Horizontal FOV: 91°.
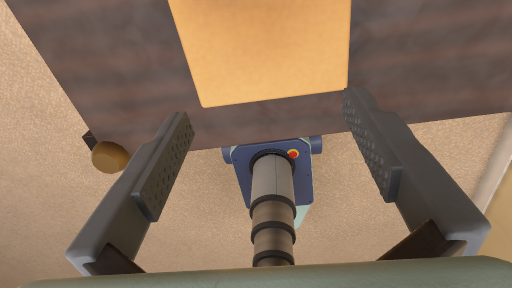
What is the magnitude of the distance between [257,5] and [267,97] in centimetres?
7.7

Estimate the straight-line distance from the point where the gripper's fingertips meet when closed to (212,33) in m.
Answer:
0.111

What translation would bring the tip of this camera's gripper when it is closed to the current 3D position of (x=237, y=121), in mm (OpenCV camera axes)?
(-27, -11, 179)

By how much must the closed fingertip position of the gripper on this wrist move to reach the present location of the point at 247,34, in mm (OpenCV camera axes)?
(-11, -73, 73)

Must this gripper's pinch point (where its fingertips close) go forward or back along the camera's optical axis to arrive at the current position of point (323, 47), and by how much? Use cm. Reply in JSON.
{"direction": "forward", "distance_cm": 7.6}

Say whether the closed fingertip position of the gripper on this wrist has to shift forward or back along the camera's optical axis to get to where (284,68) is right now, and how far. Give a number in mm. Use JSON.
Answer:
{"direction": "forward", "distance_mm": 88}

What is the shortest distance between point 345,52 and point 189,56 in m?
0.133

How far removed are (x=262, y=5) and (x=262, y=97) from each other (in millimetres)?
77

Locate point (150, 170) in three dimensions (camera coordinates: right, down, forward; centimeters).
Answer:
(-4.0, 1.0, 9.6)

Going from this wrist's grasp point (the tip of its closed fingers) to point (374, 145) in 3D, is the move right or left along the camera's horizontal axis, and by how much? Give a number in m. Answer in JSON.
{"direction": "right", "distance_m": 0.037}

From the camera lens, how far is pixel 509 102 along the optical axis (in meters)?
0.283

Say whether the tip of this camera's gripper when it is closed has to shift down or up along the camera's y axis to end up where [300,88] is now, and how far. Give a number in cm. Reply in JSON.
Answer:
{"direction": "up", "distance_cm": 3.4}

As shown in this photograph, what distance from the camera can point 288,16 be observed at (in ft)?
0.647

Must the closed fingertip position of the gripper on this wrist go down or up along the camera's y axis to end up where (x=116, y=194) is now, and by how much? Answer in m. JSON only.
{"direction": "down", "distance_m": 0.034}

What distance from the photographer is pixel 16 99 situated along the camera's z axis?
1.213 meters

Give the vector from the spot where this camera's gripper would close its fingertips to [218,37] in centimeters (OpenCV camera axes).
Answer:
(-3.5, -7.1, 7.5)

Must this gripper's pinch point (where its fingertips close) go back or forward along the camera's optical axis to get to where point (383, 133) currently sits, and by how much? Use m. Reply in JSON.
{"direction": "back", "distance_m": 0.046}

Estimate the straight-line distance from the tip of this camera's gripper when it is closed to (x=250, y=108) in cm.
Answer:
17.0

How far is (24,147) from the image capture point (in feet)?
4.548

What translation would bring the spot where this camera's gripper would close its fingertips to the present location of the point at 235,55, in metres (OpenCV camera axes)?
(-0.022, -0.059, 0.083)
